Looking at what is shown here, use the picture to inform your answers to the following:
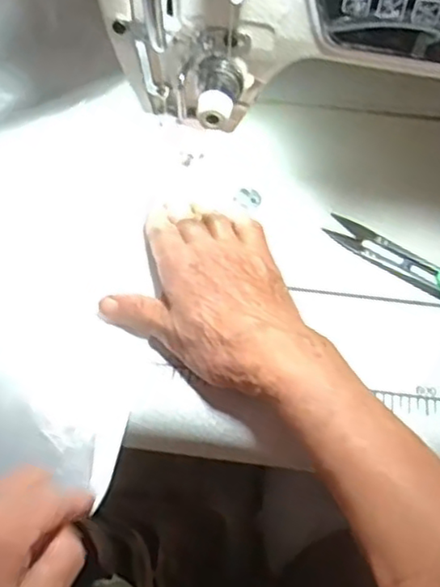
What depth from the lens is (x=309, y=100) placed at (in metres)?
0.52

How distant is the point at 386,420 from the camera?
12.64 inches

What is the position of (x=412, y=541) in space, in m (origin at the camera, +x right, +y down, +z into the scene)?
(0.089, 0.114, 0.287)

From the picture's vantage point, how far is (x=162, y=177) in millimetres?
444

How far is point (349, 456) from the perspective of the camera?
308 millimetres

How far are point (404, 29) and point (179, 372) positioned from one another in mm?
214

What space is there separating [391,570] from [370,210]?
24.6cm

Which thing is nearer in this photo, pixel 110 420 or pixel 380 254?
pixel 110 420

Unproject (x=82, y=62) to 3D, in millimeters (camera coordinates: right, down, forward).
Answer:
(-106, -178, 511)

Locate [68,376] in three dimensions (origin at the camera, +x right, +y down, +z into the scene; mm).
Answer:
(-88, 49, 374)

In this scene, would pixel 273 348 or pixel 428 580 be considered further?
pixel 273 348

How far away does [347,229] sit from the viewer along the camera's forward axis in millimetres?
438

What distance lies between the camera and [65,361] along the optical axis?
1.242 ft

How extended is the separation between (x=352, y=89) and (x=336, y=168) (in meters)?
0.07

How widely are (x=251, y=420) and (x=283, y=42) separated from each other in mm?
201

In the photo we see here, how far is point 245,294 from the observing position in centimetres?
35.9

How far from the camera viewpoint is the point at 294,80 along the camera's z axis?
0.51 meters

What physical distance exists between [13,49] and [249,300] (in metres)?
0.30

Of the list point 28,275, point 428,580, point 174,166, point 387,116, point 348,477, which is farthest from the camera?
point 387,116

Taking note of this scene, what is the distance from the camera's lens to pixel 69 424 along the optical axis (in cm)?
36.2

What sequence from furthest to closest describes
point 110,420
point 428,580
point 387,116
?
1. point 387,116
2. point 110,420
3. point 428,580

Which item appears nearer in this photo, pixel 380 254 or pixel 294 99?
pixel 380 254

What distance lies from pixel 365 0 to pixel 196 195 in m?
0.18
